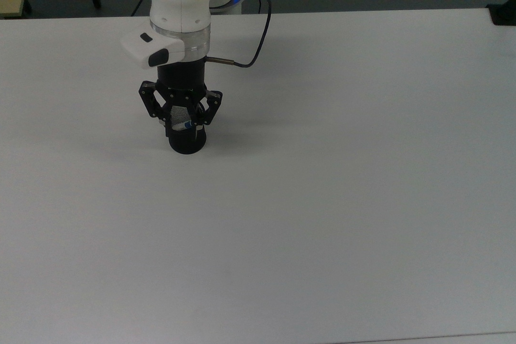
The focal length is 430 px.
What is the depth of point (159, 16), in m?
0.583
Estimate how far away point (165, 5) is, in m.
0.568
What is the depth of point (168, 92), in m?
0.698
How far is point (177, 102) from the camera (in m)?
0.715
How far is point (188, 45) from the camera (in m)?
0.606
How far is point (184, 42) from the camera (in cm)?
60.1
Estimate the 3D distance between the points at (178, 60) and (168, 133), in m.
0.159
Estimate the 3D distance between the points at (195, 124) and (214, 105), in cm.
5.6
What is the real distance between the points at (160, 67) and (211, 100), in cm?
10.4
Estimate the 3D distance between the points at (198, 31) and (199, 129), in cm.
20.2
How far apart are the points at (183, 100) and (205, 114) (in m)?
0.050
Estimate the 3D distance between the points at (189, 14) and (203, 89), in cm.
14.3
